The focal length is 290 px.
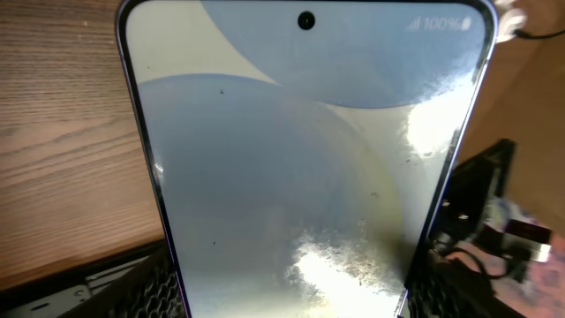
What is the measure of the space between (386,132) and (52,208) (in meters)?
0.335

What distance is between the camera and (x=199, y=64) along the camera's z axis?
0.061m

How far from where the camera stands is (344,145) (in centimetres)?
6.8

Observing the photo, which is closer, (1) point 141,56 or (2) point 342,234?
(1) point 141,56

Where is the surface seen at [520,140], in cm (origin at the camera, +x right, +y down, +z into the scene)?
(61.7, -4.9, 73.8)

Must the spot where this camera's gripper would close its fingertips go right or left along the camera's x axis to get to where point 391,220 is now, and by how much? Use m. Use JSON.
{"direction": "right", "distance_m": 0.031}

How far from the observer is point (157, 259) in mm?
91

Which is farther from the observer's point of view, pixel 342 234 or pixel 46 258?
pixel 46 258

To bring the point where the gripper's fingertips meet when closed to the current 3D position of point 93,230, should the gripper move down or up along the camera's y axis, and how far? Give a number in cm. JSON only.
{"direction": "down", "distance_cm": 4.7}

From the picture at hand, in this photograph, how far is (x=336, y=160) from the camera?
70 millimetres

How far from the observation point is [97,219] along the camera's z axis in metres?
0.317

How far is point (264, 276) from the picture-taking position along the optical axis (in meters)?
0.088

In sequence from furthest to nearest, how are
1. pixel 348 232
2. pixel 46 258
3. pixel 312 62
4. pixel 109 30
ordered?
1. pixel 46 258
2. pixel 109 30
3. pixel 348 232
4. pixel 312 62

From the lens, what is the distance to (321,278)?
89 millimetres

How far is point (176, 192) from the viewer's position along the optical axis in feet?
0.247

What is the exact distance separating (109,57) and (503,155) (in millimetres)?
437

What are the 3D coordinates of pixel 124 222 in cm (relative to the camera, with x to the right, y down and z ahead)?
(-19.0, 7.5, 34.3)

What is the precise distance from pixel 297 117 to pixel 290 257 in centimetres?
4.3

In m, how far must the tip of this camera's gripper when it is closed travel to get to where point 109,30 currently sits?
0.216

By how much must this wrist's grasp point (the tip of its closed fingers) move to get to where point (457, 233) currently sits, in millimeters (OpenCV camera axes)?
(197, 49, 224)

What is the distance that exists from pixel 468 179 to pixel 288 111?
31.0cm

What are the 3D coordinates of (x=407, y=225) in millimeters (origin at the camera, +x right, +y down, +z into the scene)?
(34, 18, 79)

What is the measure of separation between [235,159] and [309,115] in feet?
0.069

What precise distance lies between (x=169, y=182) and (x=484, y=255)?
390mm

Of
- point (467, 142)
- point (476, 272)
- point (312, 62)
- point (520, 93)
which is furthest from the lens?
point (467, 142)

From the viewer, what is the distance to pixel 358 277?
0.088 m

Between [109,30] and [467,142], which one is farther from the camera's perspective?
[467,142]
